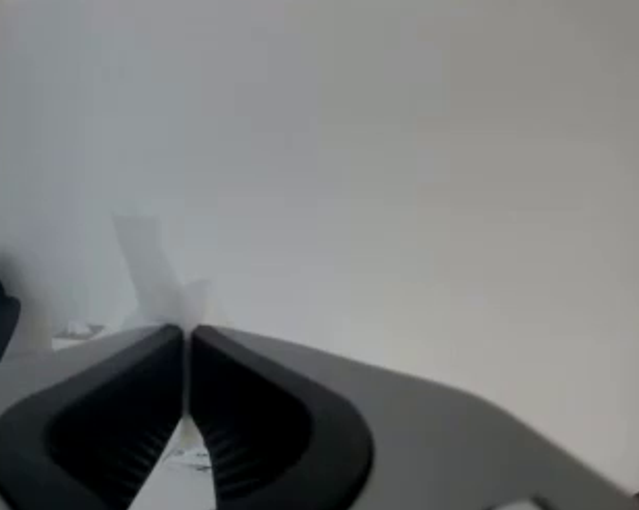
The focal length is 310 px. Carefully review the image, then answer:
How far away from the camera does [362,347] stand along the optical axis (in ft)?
2.385

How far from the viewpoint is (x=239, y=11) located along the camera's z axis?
602mm

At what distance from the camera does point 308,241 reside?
0.693 m

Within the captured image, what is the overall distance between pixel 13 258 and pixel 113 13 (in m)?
0.903

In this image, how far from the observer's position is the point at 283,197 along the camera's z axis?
67.8 cm

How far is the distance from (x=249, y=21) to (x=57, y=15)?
737 mm

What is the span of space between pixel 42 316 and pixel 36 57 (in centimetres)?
92.0

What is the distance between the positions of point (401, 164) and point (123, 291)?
737mm

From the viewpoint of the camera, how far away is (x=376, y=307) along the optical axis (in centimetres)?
71.2

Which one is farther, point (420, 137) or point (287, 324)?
point (287, 324)

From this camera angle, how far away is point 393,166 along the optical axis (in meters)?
0.664

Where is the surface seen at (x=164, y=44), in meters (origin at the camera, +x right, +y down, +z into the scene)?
(-0.365, -0.541, 0.615)

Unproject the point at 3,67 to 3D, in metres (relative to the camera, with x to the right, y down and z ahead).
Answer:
(-1.134, -0.667, 0.610)

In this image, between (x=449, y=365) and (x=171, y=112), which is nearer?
(x=171, y=112)

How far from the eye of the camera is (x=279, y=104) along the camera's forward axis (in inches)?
25.35

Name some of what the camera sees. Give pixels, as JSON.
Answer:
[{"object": "wet wipe", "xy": [146, 262]}]

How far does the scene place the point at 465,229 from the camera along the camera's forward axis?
68.2 cm

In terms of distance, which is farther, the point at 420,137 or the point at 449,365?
the point at 449,365
